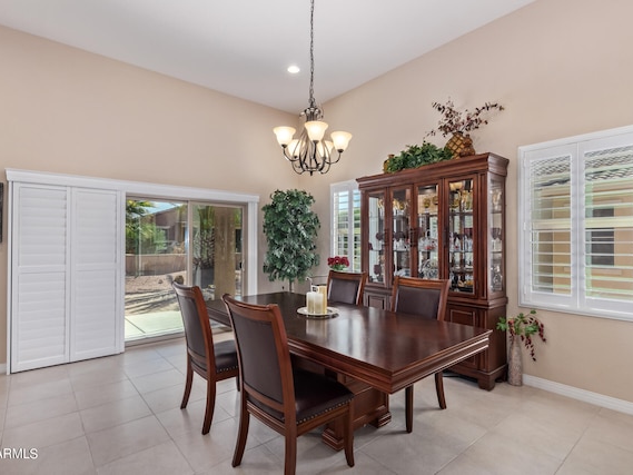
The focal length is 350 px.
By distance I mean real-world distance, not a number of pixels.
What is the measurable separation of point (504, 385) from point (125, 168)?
484 centimetres

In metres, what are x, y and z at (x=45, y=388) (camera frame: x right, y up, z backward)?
(-2.50, -1.39, -3.19)

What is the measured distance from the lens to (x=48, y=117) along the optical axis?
12.5ft

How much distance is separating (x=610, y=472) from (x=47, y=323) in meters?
4.94

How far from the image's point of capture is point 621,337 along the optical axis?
109 inches

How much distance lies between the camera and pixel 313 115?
2853 millimetres

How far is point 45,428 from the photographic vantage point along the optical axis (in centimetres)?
251

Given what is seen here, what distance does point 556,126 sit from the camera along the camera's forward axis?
122 inches

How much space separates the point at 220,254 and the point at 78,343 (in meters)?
2.07

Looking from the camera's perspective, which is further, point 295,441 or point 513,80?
point 513,80

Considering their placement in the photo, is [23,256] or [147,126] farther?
[147,126]

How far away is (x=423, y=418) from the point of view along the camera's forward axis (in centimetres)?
265

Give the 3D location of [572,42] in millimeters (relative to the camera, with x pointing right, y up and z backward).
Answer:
(2229, 1696, -3021)

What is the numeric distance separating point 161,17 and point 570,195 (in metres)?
4.17

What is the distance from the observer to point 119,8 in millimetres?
3282

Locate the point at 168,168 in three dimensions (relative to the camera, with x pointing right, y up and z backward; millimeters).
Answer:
(-1989, 928, -4657)

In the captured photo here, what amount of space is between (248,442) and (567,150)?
3.48 meters

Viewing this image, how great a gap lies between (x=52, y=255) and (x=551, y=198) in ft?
16.6

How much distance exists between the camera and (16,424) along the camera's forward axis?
2567mm

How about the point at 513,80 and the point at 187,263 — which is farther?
the point at 187,263

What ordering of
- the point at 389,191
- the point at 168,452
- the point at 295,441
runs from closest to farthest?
the point at 295,441 < the point at 168,452 < the point at 389,191

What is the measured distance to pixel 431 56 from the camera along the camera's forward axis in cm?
411

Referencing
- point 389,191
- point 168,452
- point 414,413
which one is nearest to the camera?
point 168,452
